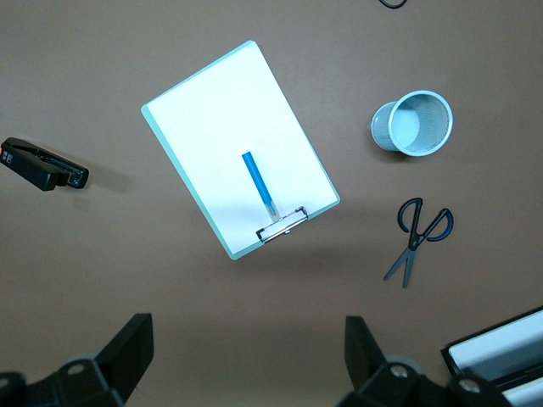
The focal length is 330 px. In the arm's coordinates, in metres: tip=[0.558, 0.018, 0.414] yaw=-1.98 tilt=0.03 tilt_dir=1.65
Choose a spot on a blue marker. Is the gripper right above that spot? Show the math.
Blue marker: at (248, 157)
Where the gripper would land: (272, 208)
Offset right in the picture ≈ -0.038 m
Offset up in the picture ≈ 0.088 m
Picture right, in the arm's axes = (cos(yaw), sin(yaw)) = (cos(-1.98), sin(-1.98)) = (-0.398, -0.917)
Picture up, in the arm's axes = (-sin(yaw), cos(yaw)) = (0.917, -0.398)
Move = offset right × picture right + offset up × picture up = -0.038 × (-0.398, -0.917) + 0.088 × (0.917, -0.398) = (0.096, 0.000) m
Target = tip + move = (0.558, 0.018) + (0.096, 0.000) = (0.654, 0.018) m
Length of the move = √(0.096² + 0.000²) = 0.096 m
Lined up (within 0.02 m)? 0.096 ≥ 0.02, so no
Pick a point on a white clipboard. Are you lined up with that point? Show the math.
White clipboard: at (229, 110)
Where the gripper would land: (272, 208)
Offset right in the picture ≈ -0.069 m
Offset up in the picture ≈ 0.167 m
Picture right, in the arm's axes = (cos(yaw), sin(yaw)) = (cos(-1.98), sin(-1.98)) = (-0.398, -0.917)
Picture up, in the arm's axes = (-sin(yaw), cos(yaw)) = (0.917, -0.398)
Move = offset right × picture right + offset up × picture up = -0.069 × (-0.398, -0.917) + 0.167 × (0.917, -0.398) = (0.181, -0.003) m
Target = tip + move = (0.558, 0.018) + (0.181, -0.003) = (0.739, 0.015) m
Length of the move = √(0.181² + (-0.003)²) = 0.181 m
Lined up (within 0.02 m)? 0.181 ≥ 0.02, so no
